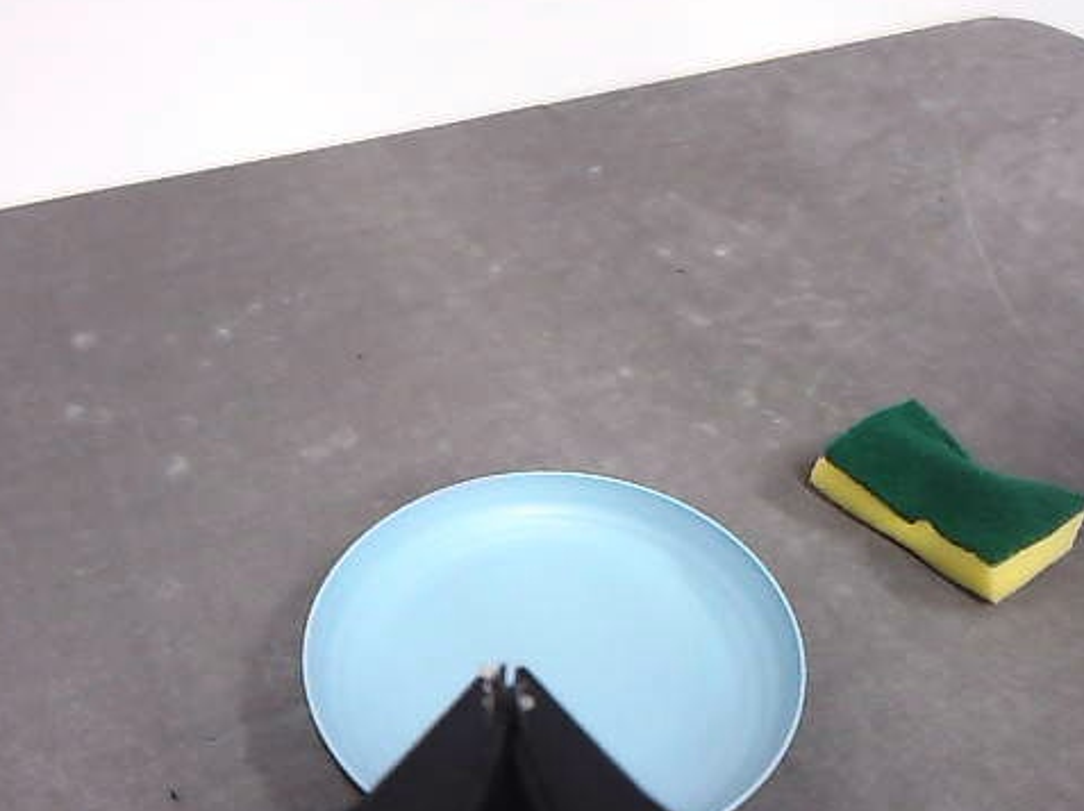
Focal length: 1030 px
### How wide must the gripper open to fit around the sponge seen at column 991, row 528 (meters)? Number only.
0.052

